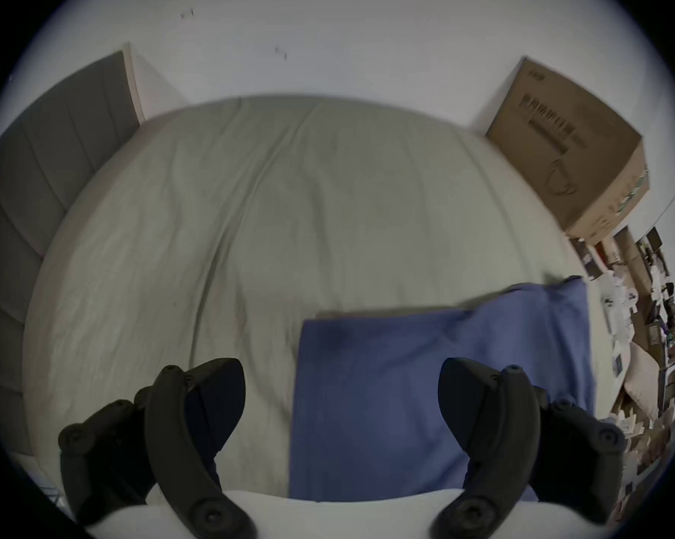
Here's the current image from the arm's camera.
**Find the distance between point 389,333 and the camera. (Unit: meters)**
0.210 m

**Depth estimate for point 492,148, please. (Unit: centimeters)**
62.8 cm

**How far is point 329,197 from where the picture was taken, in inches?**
12.1 in

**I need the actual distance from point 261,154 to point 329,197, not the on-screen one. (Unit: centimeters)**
17.8 cm

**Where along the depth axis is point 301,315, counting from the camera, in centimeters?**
21.3 cm

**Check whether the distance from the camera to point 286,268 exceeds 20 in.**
no

